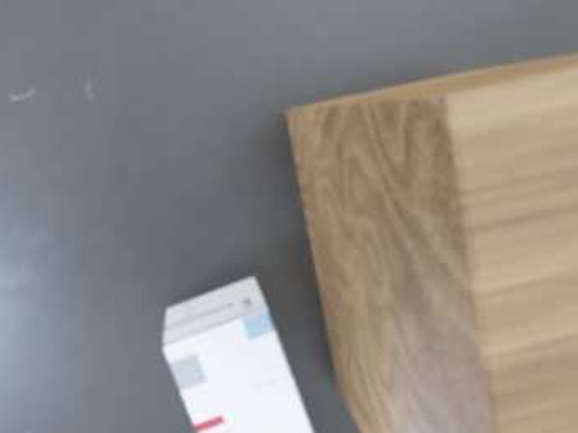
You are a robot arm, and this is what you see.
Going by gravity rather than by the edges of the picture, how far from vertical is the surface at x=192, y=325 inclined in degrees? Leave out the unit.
0
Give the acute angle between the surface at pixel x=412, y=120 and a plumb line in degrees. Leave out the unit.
0
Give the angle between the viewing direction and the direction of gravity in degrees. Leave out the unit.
12
